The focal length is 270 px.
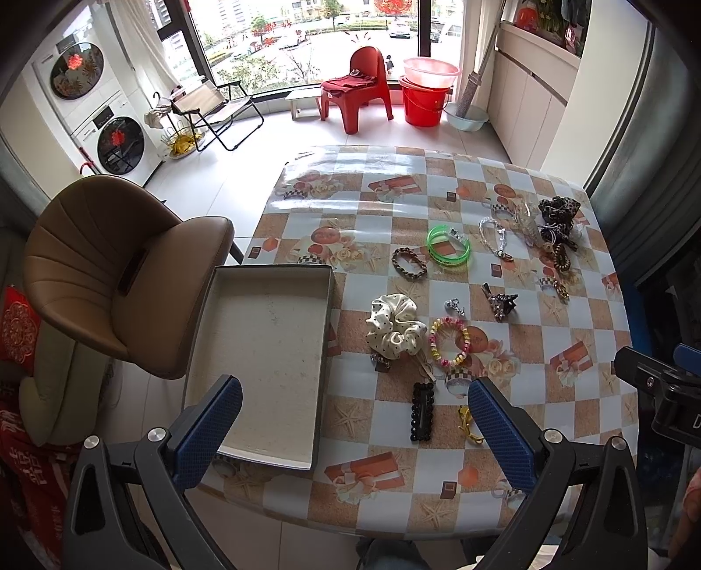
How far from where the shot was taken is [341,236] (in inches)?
18.61

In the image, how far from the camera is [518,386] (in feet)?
1.094

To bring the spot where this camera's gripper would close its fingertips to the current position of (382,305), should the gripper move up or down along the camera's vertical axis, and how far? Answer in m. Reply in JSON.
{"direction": "up", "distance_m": 0.026}

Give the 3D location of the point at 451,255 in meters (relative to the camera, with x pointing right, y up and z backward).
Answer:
(0.167, 0.076, -0.437)

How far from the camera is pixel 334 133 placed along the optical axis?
1.583 m

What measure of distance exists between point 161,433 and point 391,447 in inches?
12.53

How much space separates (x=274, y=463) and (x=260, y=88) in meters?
2.574

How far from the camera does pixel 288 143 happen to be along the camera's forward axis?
158.3 centimetres

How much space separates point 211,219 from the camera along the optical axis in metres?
0.710

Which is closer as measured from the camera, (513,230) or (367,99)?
(513,230)

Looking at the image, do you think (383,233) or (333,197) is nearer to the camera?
(383,233)

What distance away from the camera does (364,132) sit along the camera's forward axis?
1.558 m

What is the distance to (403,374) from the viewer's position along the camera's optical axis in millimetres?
363

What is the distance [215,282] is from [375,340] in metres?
0.290

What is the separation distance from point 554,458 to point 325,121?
212.4 centimetres

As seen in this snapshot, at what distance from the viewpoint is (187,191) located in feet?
4.951

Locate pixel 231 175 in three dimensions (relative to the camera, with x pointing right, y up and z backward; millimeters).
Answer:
(-791, 811, -1501)

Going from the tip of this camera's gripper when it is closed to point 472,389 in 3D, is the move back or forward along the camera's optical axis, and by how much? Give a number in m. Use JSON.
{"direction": "back", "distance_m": 0.022}

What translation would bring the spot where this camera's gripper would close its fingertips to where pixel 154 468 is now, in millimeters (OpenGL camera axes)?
(-57, -14, 80)

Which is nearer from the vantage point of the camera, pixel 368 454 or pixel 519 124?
pixel 368 454

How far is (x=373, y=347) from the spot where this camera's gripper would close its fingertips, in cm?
24.5

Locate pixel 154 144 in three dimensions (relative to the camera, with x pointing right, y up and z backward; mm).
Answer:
(-1742, 1355, -1590)

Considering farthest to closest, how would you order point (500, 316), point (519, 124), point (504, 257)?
point (519, 124), point (504, 257), point (500, 316)

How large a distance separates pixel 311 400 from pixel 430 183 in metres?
0.462

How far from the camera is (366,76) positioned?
1353mm

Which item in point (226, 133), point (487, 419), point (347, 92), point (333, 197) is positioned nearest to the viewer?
point (487, 419)

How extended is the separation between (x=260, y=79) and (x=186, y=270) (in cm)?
208.0
